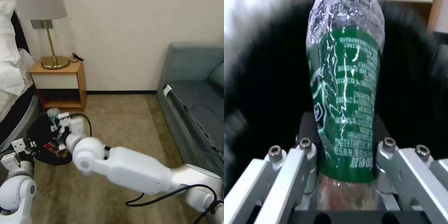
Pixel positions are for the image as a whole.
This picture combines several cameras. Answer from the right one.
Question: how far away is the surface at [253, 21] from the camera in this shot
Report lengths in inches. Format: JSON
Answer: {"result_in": 16.6}

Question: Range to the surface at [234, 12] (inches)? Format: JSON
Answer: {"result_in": 14.6}

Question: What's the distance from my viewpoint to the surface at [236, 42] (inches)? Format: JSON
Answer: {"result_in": 15.9}

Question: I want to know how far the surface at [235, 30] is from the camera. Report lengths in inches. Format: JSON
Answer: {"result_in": 15.4}

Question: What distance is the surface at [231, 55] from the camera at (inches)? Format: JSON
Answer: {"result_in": 15.6}

